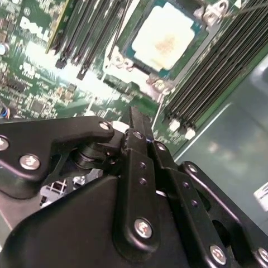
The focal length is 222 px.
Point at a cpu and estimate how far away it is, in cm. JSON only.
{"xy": [165, 36], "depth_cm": 19.0}
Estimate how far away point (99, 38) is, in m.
0.198
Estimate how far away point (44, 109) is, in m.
0.239
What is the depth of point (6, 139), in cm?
7.5
